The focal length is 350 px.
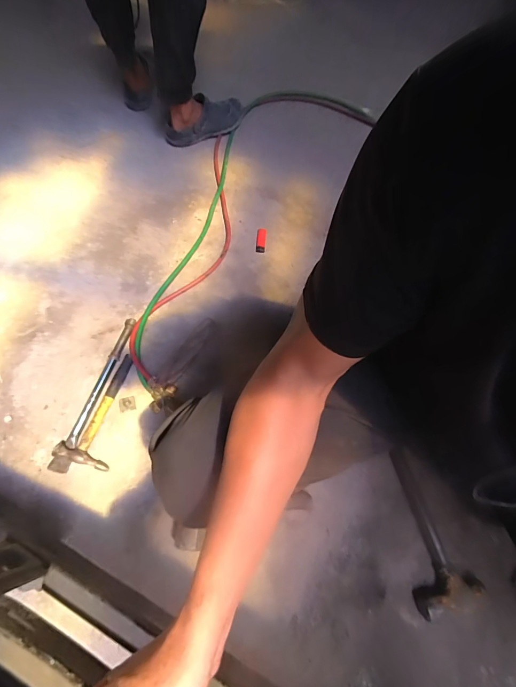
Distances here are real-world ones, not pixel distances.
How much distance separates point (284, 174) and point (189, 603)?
1085 millimetres

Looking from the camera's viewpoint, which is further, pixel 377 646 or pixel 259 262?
pixel 259 262

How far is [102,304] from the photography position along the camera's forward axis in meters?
0.88

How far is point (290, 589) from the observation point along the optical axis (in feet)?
2.07

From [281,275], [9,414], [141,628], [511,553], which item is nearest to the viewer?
[141,628]

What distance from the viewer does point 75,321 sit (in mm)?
851

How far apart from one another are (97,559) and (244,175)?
103.0 cm

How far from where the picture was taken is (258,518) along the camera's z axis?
31.9 cm

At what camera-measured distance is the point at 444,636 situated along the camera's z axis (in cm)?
60.5

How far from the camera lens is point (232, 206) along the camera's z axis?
40.39 inches

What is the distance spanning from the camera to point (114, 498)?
69.0 centimetres

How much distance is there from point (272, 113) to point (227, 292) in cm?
75.2

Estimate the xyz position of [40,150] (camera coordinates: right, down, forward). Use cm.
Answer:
(-67.9, -60.4, 108.4)

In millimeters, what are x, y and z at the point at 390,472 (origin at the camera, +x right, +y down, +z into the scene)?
(269, 262, 706)

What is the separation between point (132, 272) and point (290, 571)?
770 mm

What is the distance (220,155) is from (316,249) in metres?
0.45

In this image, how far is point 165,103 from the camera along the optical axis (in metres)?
1.01

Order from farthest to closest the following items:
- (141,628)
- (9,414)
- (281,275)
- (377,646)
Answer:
(281,275), (9,414), (377,646), (141,628)

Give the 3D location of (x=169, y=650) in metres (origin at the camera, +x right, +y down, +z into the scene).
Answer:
(-0.066, 0.230, 0.260)

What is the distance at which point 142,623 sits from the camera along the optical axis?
552 mm

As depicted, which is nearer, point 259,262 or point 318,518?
point 318,518

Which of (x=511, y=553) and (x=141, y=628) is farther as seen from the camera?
(x=511, y=553)

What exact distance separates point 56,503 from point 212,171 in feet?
3.15
